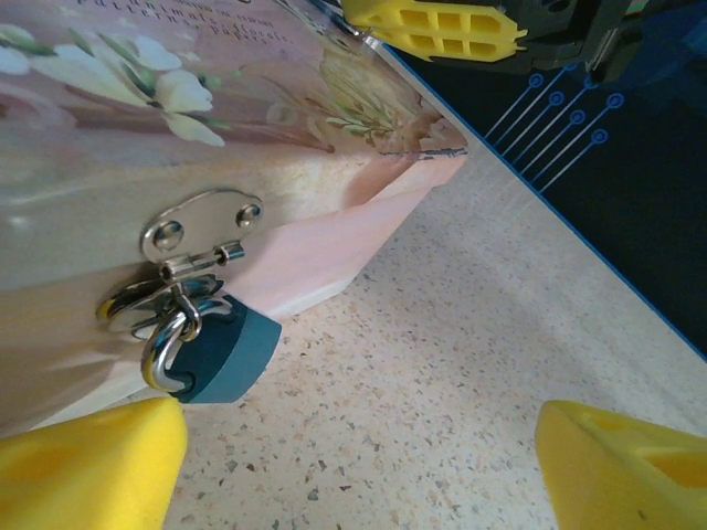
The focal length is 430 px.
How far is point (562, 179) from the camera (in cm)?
56.6
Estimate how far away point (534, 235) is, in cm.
41.7
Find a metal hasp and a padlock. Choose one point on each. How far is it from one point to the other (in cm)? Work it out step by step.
Metal hasp: at (194, 236), depth ≈ 6.6 cm
Padlock: at (214, 367), depth ≈ 8.2 cm
Gap in the image plane ≈ 2.4 cm
Depth gap = 8.2 − 6.6 = 1.6 cm
Straight-line distance = √(gap in the image plane² + depth gap²) = √(2.4² + 1.6²) = 2.9 cm
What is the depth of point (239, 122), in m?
0.077
